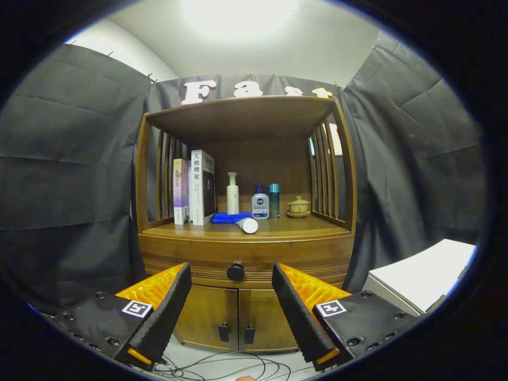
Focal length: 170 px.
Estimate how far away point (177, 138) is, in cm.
63.2
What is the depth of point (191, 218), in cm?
57.7
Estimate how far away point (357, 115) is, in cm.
108.0
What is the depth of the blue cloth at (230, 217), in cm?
56.5
